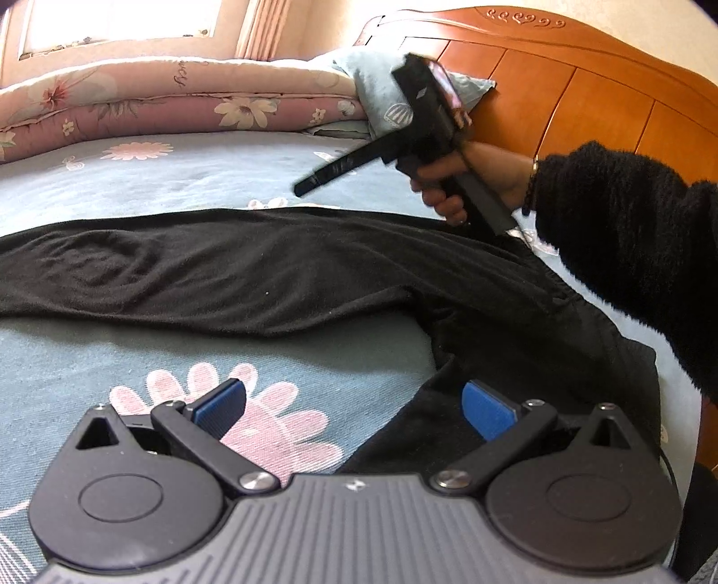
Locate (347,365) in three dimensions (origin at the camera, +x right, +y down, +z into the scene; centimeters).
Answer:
(-0.6, 3.9, 21.6)

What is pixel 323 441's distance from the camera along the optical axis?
0.168 metres

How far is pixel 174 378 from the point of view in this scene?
0.567 feet

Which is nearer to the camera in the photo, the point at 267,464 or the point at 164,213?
the point at 267,464

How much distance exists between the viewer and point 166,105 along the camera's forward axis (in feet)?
1.944

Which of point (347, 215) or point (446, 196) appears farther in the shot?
point (347, 215)

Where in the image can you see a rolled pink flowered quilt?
[171,103]

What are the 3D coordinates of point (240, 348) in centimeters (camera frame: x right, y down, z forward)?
(-7.4, 2.8, 20.5)

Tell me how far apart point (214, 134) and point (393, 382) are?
2.370 ft

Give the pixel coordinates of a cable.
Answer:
(669, 467)

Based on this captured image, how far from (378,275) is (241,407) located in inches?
7.80

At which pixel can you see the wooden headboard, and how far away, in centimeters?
[584, 90], 61.4 centimeters

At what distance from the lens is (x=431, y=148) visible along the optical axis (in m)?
0.272

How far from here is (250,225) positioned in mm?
324

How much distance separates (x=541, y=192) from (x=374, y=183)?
337 millimetres

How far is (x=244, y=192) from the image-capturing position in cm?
40.2

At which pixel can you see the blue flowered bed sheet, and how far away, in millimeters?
(90, 355), 162 millimeters

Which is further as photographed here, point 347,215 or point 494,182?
point 347,215

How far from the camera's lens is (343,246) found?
32.9 centimetres

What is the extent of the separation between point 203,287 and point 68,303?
0.371ft

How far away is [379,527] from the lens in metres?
0.048

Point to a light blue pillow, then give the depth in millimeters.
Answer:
[382,95], 846 millimeters
